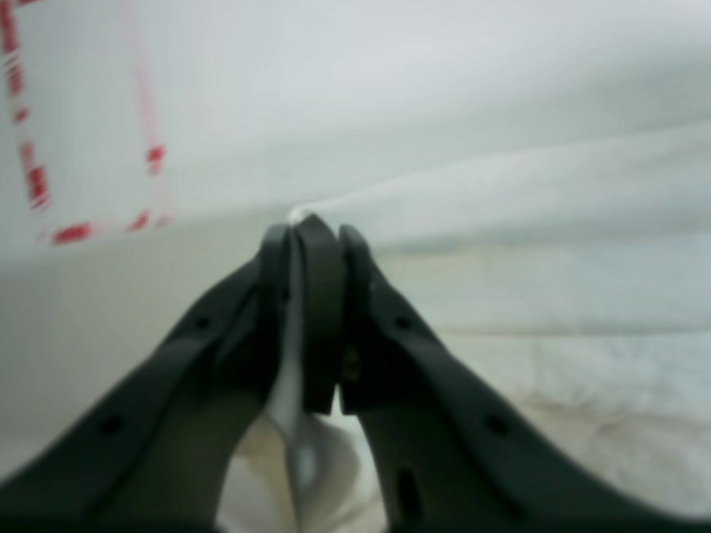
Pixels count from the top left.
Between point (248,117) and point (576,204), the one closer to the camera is point (576,204).
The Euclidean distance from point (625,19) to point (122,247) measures 0.280 meters.
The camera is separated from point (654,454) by 0.190 meters.
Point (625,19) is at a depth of 0.221 meters.
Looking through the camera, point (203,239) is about 0.236 meters away.
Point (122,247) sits 0.241 meters from the camera.
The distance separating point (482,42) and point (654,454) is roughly 0.201 meters.
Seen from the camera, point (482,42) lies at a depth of 0.228 meters.
